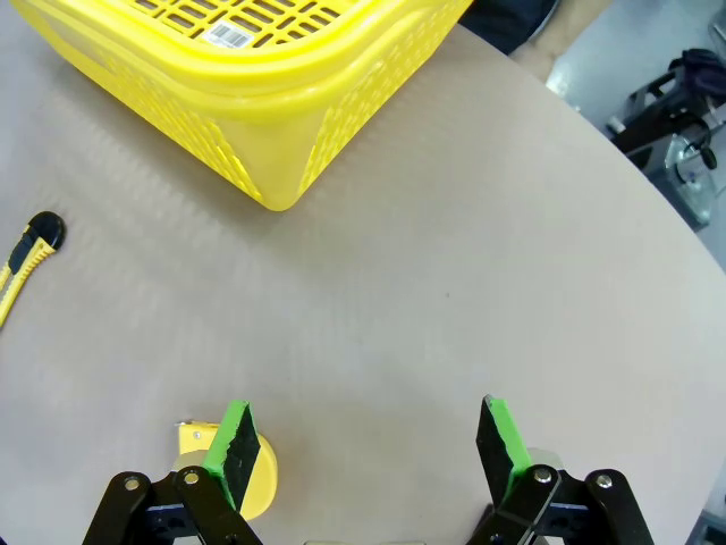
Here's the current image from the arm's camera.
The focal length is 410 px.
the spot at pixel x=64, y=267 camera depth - 23.5 centimeters
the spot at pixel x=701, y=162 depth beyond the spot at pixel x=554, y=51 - 43.3 centimeters
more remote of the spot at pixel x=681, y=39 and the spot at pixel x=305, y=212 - The spot at pixel x=681, y=39
